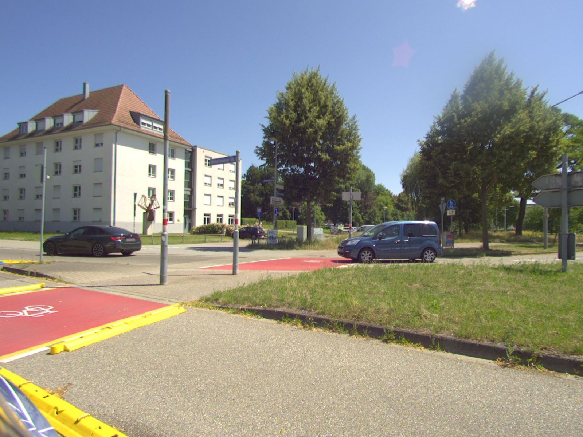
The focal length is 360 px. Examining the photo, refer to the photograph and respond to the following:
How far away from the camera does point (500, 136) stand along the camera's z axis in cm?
1973

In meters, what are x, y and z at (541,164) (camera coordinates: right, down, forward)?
(14.30, -2.99, 20.27)

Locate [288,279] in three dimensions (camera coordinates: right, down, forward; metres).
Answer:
(-0.09, 1.66, 10.11)

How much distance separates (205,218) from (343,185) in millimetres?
31690

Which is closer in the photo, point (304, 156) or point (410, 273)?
point (410, 273)

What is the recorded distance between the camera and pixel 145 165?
4362 centimetres

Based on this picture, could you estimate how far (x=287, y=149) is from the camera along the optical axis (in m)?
24.0

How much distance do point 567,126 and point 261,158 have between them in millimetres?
18413

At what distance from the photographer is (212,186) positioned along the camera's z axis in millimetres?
54259

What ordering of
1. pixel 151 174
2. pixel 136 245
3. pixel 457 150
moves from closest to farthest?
pixel 136 245, pixel 457 150, pixel 151 174

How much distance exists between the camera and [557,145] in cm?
1969

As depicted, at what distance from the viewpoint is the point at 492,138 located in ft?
67.4

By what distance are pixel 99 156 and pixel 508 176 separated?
4020cm

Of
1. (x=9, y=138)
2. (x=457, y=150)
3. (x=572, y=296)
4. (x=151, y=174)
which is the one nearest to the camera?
(x=572, y=296)

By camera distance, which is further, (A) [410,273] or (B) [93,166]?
(B) [93,166]

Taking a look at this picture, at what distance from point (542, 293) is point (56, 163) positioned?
5134 cm

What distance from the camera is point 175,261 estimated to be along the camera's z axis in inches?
624

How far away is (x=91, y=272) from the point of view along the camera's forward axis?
10527 millimetres

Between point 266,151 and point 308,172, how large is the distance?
3375 mm

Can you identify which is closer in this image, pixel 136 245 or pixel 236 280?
pixel 236 280

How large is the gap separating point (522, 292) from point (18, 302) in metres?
9.79

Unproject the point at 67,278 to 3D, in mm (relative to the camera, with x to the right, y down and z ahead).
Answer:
(-5820, 1517, 9692)

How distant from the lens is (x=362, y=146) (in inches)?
916
